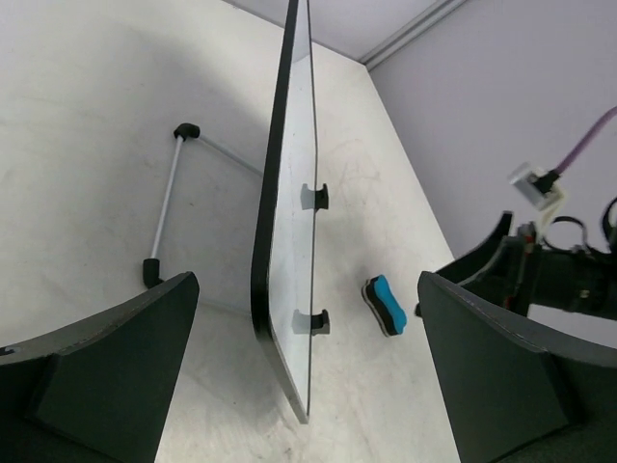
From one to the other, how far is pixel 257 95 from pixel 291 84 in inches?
11.09

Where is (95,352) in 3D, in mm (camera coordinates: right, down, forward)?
(-47, 25, 82)

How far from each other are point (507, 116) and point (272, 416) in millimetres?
710

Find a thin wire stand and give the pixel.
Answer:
(164, 212)

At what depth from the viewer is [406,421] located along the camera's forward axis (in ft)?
1.381

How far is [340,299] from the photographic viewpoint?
419mm

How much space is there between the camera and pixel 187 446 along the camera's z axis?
0.766 ft

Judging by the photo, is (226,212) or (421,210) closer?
(226,212)

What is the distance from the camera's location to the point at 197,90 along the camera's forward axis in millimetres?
368

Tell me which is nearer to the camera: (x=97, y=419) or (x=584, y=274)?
(x=97, y=419)

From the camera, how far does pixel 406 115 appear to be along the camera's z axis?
0.832 metres

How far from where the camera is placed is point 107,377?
8.6 cm

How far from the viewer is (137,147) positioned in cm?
29.0

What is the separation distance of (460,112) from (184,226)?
2.214 ft

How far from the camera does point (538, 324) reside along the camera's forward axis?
9.3 centimetres

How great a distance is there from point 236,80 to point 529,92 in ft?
1.890

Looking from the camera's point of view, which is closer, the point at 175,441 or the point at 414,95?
the point at 175,441

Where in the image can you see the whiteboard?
(301, 145)

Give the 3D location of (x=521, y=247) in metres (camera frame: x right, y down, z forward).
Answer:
(0.186, 0.009, 0.333)
